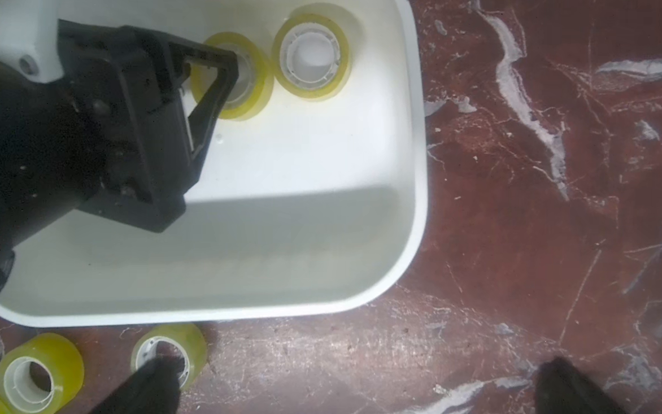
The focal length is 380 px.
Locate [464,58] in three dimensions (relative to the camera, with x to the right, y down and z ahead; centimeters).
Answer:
(8.1, -8.5, 21.9)

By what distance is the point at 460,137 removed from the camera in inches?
8.96

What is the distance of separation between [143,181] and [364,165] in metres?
0.128

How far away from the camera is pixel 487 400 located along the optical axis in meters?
0.253

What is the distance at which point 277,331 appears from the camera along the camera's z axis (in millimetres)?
266

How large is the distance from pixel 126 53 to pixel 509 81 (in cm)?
19.9

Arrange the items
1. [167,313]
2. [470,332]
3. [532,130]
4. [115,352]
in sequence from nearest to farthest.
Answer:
[167,313]
[532,130]
[470,332]
[115,352]

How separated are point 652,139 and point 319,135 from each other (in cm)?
19.9

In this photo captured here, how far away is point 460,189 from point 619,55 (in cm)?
11.8

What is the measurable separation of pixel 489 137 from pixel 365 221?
9.0 centimetres

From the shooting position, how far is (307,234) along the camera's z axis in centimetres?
24.3

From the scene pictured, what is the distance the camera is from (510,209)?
230 millimetres

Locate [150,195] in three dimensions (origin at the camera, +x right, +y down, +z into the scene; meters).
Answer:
(-0.068, -0.005, 0.149)

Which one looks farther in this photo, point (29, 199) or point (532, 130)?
point (532, 130)

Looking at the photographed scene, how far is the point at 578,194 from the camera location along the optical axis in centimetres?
22.3

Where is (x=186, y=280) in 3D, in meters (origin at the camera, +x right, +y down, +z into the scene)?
(-0.083, 0.038, 0.234)

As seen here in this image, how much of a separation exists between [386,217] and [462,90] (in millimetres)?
86

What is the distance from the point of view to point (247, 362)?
27.3 centimetres

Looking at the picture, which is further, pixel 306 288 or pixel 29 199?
pixel 306 288

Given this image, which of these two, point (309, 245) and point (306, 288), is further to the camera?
point (309, 245)

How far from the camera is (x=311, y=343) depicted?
26.4 centimetres

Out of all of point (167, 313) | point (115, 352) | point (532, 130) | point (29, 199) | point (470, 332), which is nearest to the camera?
point (29, 199)

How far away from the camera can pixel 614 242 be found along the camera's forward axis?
225 millimetres
